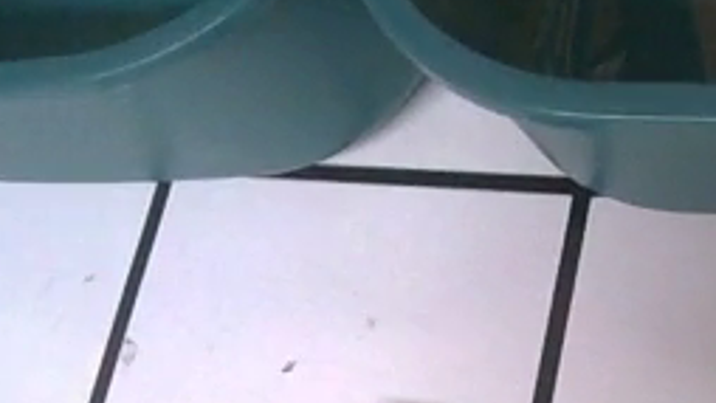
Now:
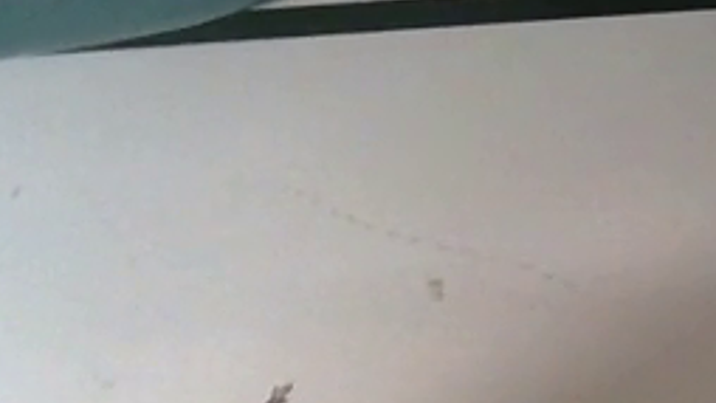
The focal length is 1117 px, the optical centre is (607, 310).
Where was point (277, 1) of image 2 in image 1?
[323, 162]
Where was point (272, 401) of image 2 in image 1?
[285, 368]
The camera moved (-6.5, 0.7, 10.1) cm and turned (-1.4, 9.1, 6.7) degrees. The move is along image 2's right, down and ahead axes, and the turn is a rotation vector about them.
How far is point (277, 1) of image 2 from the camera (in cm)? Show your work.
In image 1: (323, 162)
Lens distortion: small
Corrected for the turn = (323, 162) rotated by (1.4, -9.1, -6.7) degrees = (105, 172)
Parallax in x = 105 − 277 = -172 px
Pixels from centre = 105 − 607 = -502 px
Depth = (focal length × move right − pixels from centre × move ahead) ÷ parallax = (1117 × (-6.5) − (-502) × 10.1) ÷ (-172) = (-7260.5 − (-5070.2)) ÷ (-172) = -2190.3 ÷ (-172) = 12.7 cm
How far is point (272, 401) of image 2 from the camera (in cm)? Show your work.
In image 1: (285, 368)
Lens distortion: small
Corrected for the turn = (285, 368) rotated by (1.4, -9.1, -6.7) degrees = (91, 394)
Parallax in x = 91 − 272 = -181 px
Pixels from centre = 91 − 607 = -516 px
Depth = (focal length × move right − pixels from centre × move ahead) ÷ parallax = (1117 × (-6.5) − (-516) × 10.1) ÷ (-181) = (-7260.5 − (-5211.6)) ÷ (-181) = -2048.9 ÷ (-181) = 11.3 cm
